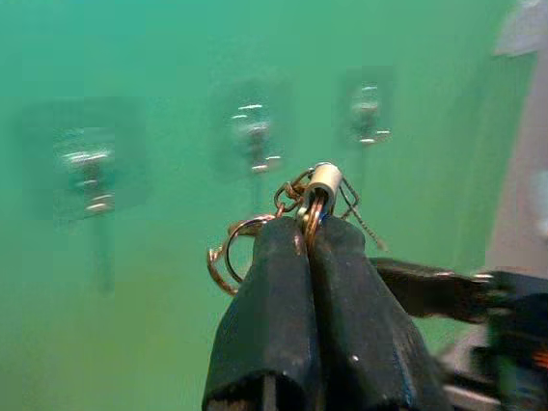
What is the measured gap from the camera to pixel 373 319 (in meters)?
0.063

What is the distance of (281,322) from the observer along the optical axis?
6.2cm

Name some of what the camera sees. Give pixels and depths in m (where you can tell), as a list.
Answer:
- key ring [288, 205]
- hooks [253, 135]: 0.212 m

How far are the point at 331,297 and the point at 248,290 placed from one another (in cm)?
1.5

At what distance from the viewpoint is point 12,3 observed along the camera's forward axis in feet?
0.443

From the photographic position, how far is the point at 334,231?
3.52 inches

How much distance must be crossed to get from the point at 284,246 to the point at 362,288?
0.067ft

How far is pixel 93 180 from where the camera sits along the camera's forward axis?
0.173 meters

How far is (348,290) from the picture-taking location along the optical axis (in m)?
0.068

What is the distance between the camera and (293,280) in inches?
2.78

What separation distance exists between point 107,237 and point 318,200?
128mm

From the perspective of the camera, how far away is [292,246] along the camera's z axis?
0.083 m

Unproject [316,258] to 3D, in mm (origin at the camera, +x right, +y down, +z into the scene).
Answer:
(9, 11, 81)

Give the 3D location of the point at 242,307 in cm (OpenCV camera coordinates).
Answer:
(-0.5, 1.7, 6.7)
